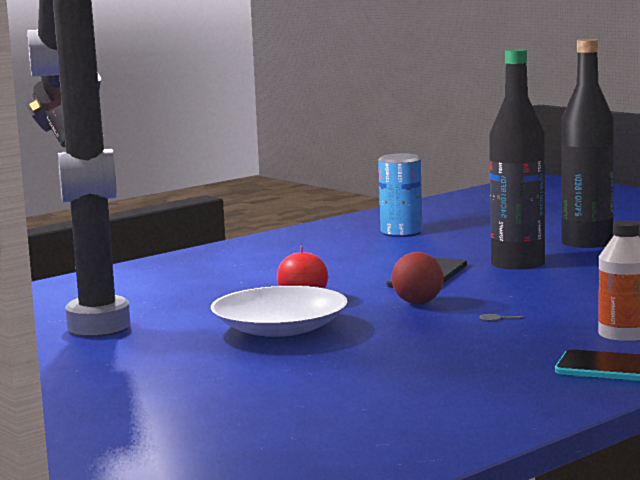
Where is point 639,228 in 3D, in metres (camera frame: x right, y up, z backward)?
(0.367, 0.013, -1.617)

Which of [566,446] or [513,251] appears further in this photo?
[513,251]

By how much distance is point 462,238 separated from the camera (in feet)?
7.10

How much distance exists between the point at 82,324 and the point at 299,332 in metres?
0.27

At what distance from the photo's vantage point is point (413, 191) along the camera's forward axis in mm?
2176

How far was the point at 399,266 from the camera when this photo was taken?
1788 mm

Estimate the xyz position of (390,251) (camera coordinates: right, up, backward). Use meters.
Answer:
(0.105, -0.017, -2.100)

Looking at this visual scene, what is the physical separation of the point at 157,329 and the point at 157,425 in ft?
1.14

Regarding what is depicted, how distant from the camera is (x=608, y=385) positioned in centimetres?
147.1

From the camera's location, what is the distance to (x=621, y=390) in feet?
4.77

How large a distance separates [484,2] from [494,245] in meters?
3.99

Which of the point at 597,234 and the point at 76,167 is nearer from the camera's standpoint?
the point at 76,167

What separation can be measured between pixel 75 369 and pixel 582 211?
0.83m

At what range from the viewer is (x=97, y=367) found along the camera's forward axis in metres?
1.60

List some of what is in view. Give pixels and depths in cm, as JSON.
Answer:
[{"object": "bowl", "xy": [279, 309], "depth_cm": 178.1}]

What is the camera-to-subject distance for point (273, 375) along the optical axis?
1.55 metres

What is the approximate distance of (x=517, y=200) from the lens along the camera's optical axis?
194.0 centimetres

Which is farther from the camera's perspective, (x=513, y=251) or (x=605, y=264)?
(x=513, y=251)
